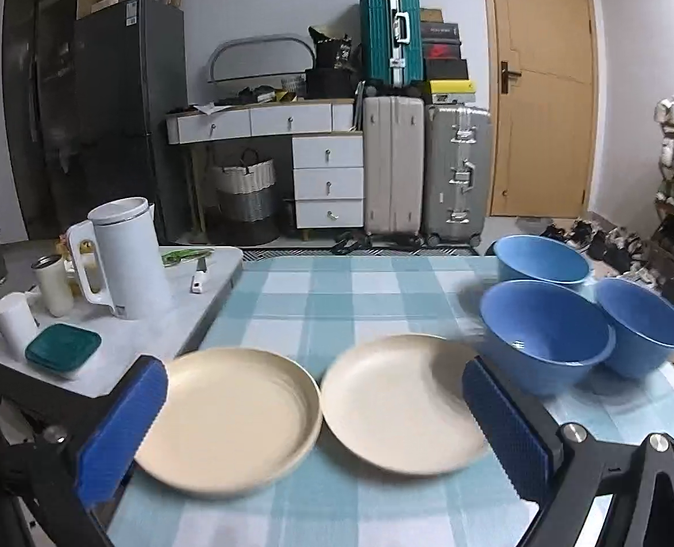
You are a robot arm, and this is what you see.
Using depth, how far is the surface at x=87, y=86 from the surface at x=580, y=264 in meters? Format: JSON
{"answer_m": 2.31}
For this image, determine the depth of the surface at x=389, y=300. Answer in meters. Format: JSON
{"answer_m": 0.54}
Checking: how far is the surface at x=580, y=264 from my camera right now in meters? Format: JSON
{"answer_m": 0.47}
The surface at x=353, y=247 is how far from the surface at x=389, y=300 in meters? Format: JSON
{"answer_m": 1.24}
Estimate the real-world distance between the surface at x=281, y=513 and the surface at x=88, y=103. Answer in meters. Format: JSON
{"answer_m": 2.18}
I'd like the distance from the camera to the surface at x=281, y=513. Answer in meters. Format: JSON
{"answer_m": 0.24}
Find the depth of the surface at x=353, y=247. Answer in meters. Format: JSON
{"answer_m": 1.77}
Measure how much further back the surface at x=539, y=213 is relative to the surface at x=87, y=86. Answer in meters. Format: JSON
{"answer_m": 0.80}
